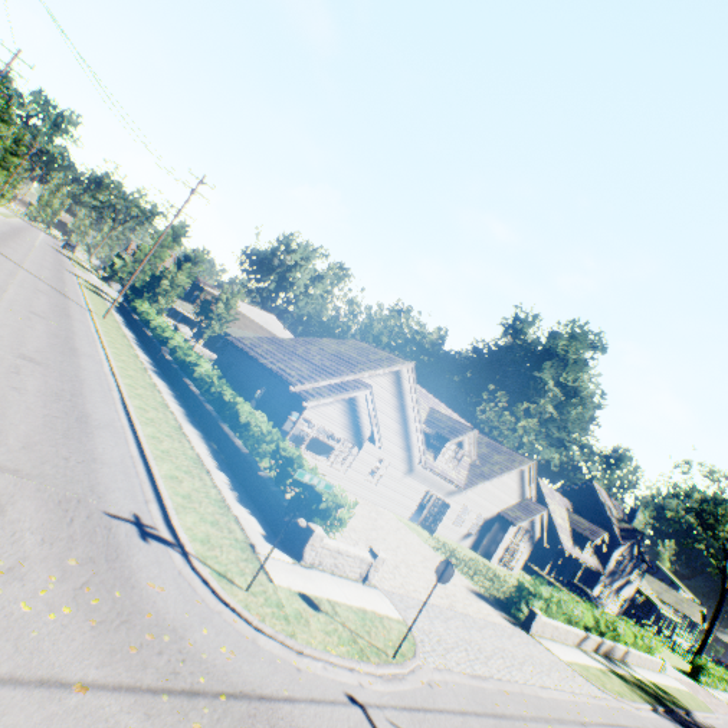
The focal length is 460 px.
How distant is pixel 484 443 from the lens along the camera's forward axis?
36.0m

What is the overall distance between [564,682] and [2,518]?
17.3 meters

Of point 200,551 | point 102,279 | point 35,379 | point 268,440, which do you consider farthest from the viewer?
point 102,279

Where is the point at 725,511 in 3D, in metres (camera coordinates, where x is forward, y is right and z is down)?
(52.54, 41.67, 16.99)

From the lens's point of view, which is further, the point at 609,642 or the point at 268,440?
the point at 609,642

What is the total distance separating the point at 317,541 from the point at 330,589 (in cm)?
115

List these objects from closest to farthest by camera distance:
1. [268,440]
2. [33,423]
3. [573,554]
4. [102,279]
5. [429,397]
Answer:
1. [33,423]
2. [268,440]
3. [429,397]
4. [573,554]
5. [102,279]

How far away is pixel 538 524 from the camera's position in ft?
114

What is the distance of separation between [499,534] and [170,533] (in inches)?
1133

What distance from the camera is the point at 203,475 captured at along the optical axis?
13401 mm

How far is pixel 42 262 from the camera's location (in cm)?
4207

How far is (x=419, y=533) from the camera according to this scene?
26.6m

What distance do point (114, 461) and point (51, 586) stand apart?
5.28m

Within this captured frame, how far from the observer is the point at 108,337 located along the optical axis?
25490mm

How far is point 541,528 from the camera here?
114 ft

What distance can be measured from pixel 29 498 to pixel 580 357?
77.0 metres

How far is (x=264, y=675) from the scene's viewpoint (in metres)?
6.89

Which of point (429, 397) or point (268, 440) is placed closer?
point (268, 440)

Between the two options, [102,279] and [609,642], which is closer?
[609,642]

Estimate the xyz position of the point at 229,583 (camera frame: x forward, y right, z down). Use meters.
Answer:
(8.61, -2.49, 4.09)

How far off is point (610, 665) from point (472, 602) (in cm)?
1045

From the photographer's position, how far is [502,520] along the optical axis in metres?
33.4

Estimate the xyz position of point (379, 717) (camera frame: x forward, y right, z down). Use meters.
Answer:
(7.65, 0.26, 5.86)
